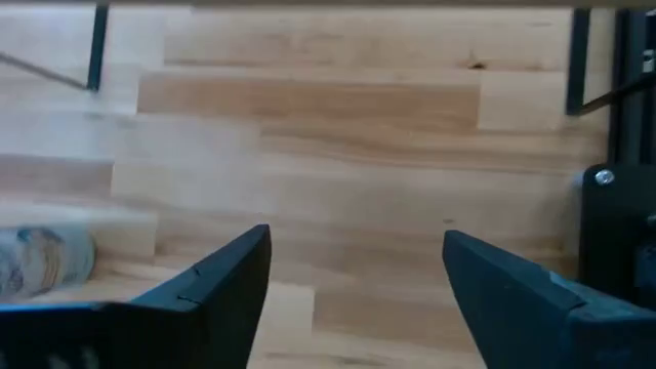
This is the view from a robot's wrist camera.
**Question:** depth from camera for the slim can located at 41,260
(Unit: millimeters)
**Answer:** 244 millimeters

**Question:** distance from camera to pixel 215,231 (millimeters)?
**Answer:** 277 millimeters

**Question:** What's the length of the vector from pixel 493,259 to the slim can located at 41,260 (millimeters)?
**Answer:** 307 millimeters

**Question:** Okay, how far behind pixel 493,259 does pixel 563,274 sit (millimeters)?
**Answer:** 149 millimeters

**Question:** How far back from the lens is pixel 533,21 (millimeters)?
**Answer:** 240 millimeters

